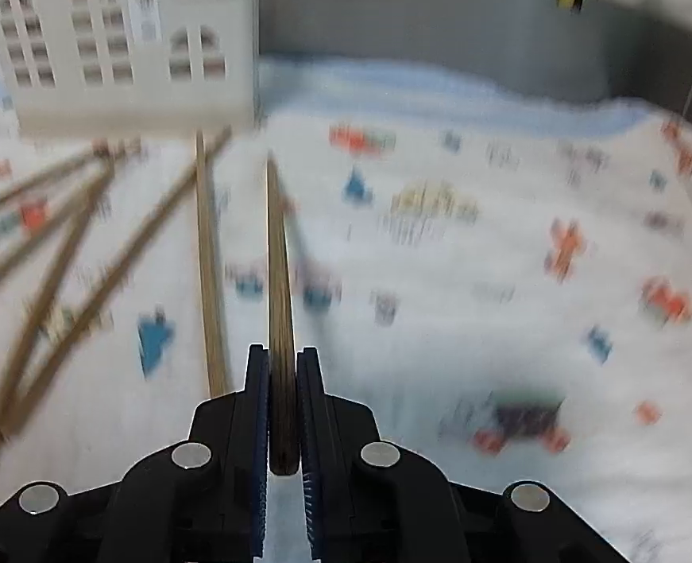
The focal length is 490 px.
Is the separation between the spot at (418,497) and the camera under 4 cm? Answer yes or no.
No

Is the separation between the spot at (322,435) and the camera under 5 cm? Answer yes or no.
No

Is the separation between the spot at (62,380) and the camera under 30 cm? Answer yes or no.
Yes

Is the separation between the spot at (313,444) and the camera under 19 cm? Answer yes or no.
Yes

